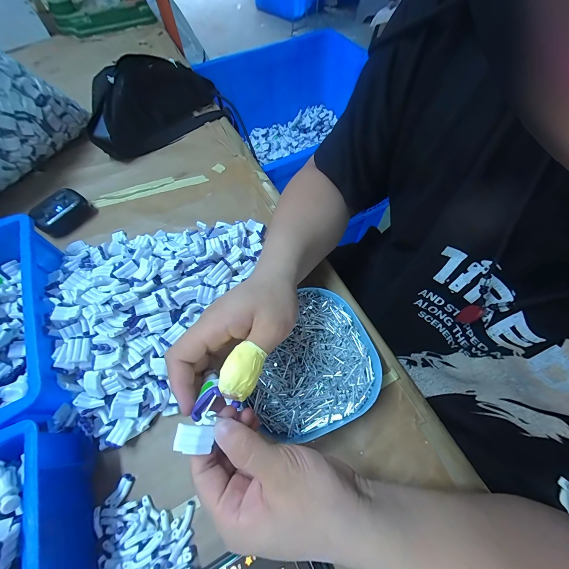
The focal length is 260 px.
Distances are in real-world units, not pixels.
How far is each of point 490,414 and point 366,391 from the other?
130mm

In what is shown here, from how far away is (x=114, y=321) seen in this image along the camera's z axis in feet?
0.889

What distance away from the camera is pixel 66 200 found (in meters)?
0.398

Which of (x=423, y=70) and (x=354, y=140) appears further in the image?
(x=354, y=140)

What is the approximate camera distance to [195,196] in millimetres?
427

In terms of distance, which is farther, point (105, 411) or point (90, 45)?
point (90, 45)

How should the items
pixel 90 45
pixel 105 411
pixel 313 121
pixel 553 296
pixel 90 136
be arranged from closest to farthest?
pixel 553 296
pixel 105 411
pixel 90 136
pixel 90 45
pixel 313 121

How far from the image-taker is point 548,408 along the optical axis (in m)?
0.211

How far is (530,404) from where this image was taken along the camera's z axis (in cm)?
22.8

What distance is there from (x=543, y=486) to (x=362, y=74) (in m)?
0.478

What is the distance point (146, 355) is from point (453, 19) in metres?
0.369

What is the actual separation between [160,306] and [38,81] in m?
0.470

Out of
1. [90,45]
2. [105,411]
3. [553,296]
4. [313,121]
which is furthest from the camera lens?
[313,121]

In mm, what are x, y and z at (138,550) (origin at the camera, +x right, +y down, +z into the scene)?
(-119, 218, 215)

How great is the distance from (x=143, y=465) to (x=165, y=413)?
4.8 centimetres

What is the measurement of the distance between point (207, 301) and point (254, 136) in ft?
2.663

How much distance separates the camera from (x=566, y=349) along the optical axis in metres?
0.180

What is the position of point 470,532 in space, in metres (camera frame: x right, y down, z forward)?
(0.128, 0.170, 0.180)

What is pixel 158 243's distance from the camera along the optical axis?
0.344 metres

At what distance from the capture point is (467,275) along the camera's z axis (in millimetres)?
241

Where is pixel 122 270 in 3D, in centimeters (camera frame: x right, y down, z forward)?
(-17.7, -1.5, 28.8)

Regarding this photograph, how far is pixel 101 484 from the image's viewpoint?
248 mm
